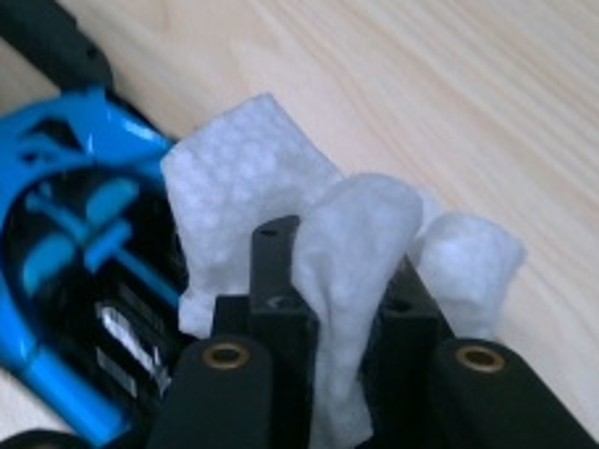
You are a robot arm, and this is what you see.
Could you estimate how far pixel <245, 261> is from the camera? (Unit: cm)
Around 8.8 centimetres.
Camera distance of pixel <195, 232>? (Unit: cm)
Around 8.6 centimetres.
Between pixel <437, 258> and pixel <119, 282>, which is nearer the lens?
Pixel <437, 258>.
How far away from the viewer does pixel <419, 256> sit? (Unit: cm)
Around 9.4 centimetres.
